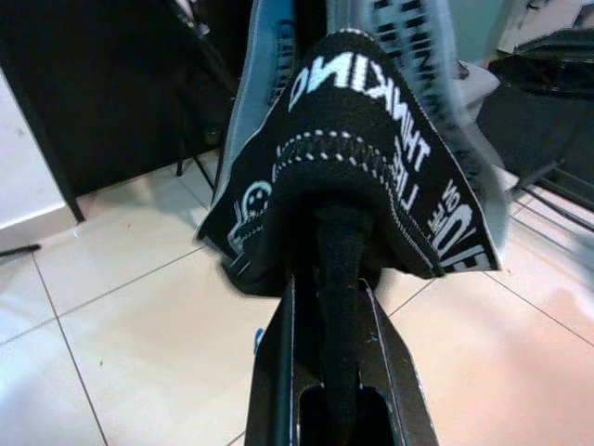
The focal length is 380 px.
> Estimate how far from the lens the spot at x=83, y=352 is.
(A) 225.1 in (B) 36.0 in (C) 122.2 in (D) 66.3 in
(B)
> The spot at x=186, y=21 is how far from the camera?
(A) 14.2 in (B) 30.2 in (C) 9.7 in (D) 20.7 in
(B)
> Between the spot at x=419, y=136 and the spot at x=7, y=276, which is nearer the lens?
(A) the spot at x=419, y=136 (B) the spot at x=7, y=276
(A)
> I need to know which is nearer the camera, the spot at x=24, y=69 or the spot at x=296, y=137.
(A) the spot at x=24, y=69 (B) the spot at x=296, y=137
(B)
